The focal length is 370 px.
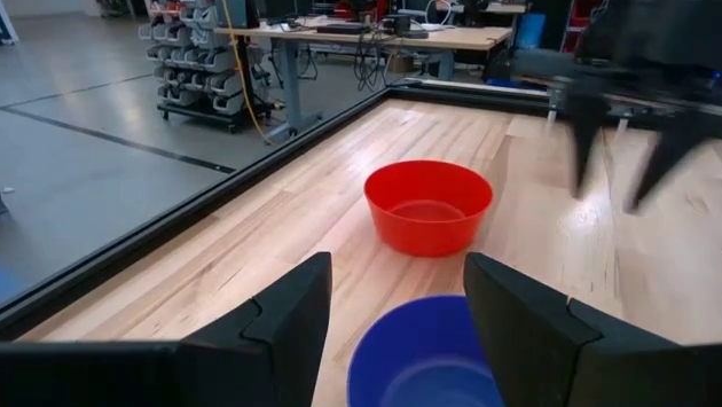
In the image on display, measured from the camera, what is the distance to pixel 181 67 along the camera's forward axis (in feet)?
9.820

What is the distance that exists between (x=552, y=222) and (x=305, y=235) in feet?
0.819

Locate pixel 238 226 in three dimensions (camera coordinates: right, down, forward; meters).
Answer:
(-0.123, 0.023, 0.376)

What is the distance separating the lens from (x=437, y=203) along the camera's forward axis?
40.2cm

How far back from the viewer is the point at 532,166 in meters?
0.485

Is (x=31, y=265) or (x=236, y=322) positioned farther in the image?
(x=31, y=265)

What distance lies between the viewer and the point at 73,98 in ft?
12.302

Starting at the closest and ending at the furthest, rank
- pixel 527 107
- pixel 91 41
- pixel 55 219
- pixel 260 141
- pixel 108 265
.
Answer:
pixel 108 265 < pixel 527 107 < pixel 55 219 < pixel 260 141 < pixel 91 41

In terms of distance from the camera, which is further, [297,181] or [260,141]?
[260,141]

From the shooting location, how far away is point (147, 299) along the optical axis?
0.289m

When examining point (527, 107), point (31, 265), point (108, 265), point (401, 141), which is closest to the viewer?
point (108, 265)

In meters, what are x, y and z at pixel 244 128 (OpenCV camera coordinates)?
(-0.933, -0.597, 2.993)

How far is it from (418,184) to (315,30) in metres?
2.374

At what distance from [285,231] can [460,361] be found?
20.6cm

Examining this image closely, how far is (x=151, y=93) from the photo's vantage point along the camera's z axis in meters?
3.862

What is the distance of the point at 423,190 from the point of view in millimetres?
404

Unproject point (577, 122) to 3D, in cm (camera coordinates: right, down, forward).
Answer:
(15.5, -5.9, 26.3)

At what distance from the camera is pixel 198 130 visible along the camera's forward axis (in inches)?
117.54

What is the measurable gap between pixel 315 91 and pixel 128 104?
5.832ft

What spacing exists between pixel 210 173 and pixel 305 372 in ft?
8.011

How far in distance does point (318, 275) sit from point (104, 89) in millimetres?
4928

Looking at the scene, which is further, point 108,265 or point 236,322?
point 108,265

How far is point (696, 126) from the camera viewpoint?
0.753ft
